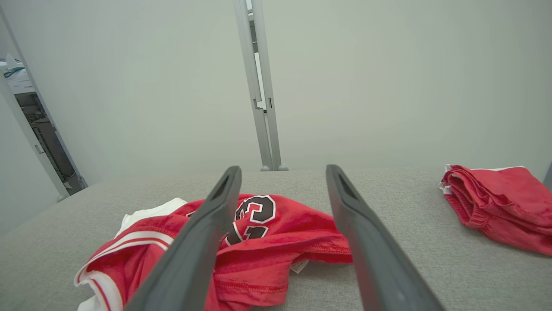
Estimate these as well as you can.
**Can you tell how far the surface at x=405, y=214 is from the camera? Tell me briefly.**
From the lens, the surface at x=405, y=214 is about 31.3cm away.

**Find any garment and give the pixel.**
x=267, y=246

